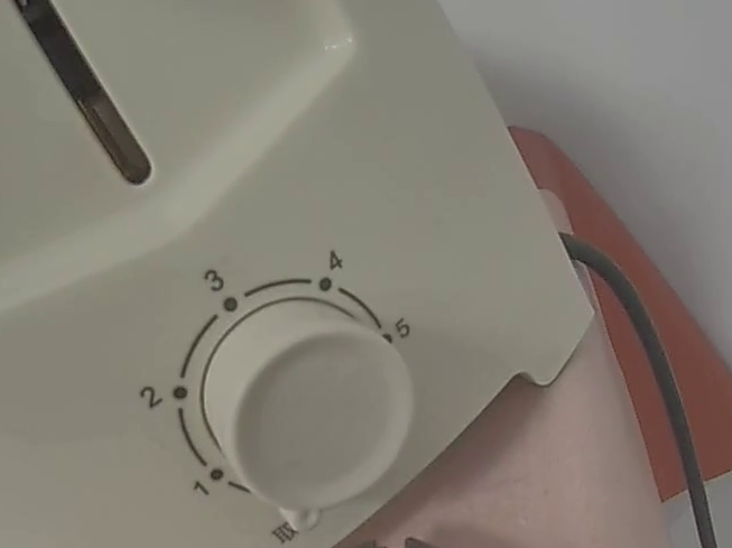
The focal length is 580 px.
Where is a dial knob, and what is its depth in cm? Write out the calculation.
Position in the image: (303, 392)
Edge pixels: (234, 475), (376, 333)
Size in pixels = sqrt((376 - 234)^2 + (475 - 333)^2) = 201 px
Real size ≈ 3.0 cm
Distance = focal length * real size / size in pixels = 580 * 3.0 / 201 = 8.7 cm
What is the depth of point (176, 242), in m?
0.082
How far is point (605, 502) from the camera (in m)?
0.101
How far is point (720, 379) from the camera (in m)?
0.296
